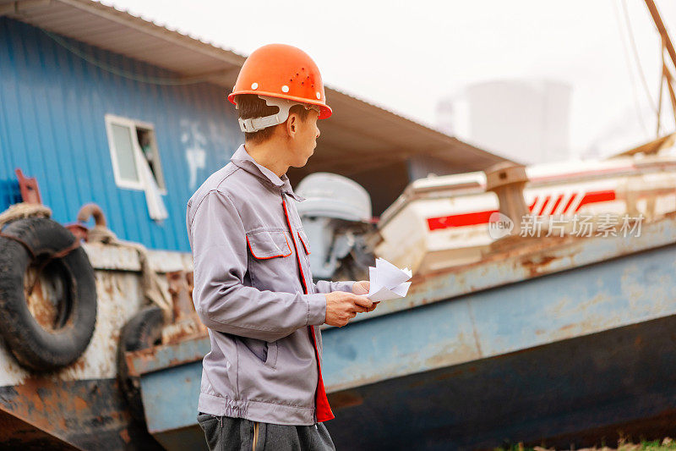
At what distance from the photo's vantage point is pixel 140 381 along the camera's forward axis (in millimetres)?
4902

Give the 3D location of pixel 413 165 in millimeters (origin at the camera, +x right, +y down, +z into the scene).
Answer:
(1361, -1079, 13219)

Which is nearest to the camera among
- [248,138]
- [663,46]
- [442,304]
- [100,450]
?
[248,138]

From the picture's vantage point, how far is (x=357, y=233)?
6352 mm

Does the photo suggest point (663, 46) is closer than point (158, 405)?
No

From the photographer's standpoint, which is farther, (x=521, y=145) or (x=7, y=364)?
(x=521, y=145)

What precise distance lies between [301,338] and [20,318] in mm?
3164

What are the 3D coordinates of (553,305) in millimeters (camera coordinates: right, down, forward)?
(1218, 450, 4160)

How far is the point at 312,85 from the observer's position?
2.11 meters

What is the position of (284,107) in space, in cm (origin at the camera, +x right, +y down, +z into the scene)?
(-15, -33, 205)

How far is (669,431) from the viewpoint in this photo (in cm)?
451

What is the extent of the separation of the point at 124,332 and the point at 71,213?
5.69ft

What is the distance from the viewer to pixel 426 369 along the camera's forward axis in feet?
14.0

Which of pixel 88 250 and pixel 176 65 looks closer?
pixel 88 250

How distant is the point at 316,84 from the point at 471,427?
10.3 feet

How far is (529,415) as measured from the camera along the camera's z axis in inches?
179

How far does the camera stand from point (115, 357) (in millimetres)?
5594

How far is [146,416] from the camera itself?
4.90 m

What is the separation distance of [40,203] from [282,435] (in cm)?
528

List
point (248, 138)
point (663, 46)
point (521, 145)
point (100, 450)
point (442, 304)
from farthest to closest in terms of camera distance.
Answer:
point (521, 145) > point (663, 46) > point (100, 450) > point (442, 304) > point (248, 138)

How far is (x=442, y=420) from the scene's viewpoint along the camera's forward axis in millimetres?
4617

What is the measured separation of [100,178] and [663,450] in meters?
5.56

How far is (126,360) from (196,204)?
3.48 m
